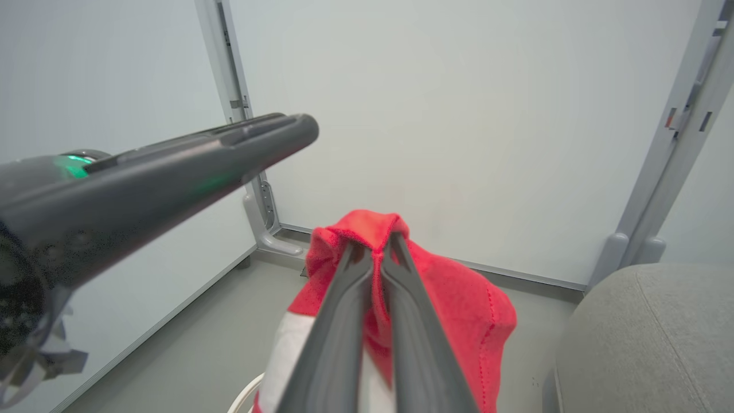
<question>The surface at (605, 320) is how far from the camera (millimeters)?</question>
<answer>Its depth is about 356 mm.</answer>
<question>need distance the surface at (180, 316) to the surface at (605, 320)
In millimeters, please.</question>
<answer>About 921 mm, straight-line.</answer>
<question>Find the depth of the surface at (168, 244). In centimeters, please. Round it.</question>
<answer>Maybe 63 cm.</answer>
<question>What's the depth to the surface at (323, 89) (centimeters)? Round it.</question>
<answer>About 71 cm.</answer>
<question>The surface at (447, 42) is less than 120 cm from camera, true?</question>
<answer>Yes</answer>
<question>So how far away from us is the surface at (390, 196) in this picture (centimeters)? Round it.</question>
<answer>Its depth is about 78 cm.</answer>
